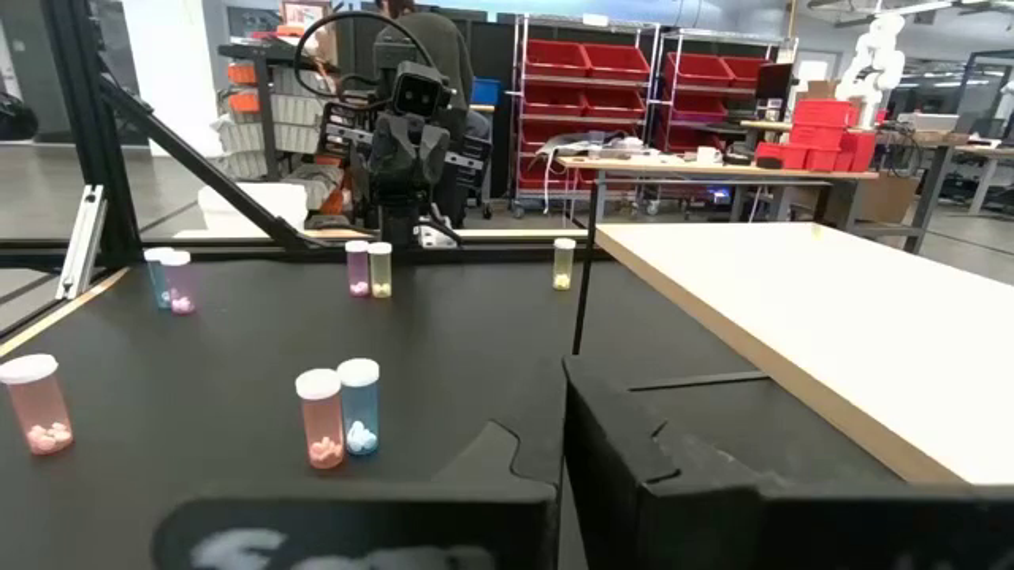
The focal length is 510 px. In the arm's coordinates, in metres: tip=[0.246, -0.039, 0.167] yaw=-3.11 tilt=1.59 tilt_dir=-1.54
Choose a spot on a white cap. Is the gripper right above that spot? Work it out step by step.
White cap: at (357, 371)
Going straight down, the gripper lands: below the picture
Error right in the picture ≈ -0.105 m
Error up in the picture ≈ 0.200 m
Picture right, in the arm's axes = (cos(yaw), sin(yaw)) = (cos(-3.11), sin(-3.11)) = (-1.000, -0.032)
Picture up, in the arm's axes = (-sin(yaw), cos(yaw)) = (0.032, -1.000)
Move = error right × picture right + error up × picture up = -0.105 × (-1.000, -0.032) + 0.200 × (0.032, -1.000) = (0.111, -0.197) m
Goal = tip + move = (0.246, -0.039) + (0.111, -0.197) = (0.357, -0.236) m
Length of the move = √(0.111² + (-0.197)²) = 0.226 m
Lined up (within 0.02 m)? 0.226 ≥ 0.02, so no
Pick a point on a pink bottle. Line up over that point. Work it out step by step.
Pink bottle: at (29, 371)
Going straight down, the gripper lands: below the picture
Error right in the picture ≈ -0.307 m
Error up in the picture ≈ 0.188 m
Picture right, in the arm's axes = (cos(yaw), sin(yaw)) = (cos(-3.11), sin(-3.11)) = (-1.000, -0.032)
Picture up, in the arm's axes = (-sin(yaw), cos(yaw)) = (0.032, -1.000)
Move = error right × picture right + error up × picture up = -0.307 × (-1.000, -0.032) + 0.188 × (0.032, -1.000) = (0.313, -0.178) m
Goal = tip + move = (0.246, -0.039) + (0.313, -0.178) = (0.559, -0.217) m
Length of the move = √(0.313² + (-0.178)²) = 0.360 m
Lined up before moving (within 0.02 m)? 0.360 ≥ 0.02, so no
